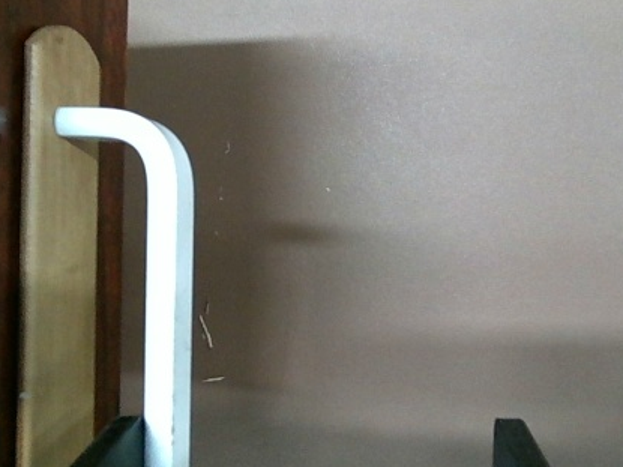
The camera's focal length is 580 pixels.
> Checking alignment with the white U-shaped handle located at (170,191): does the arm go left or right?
Left
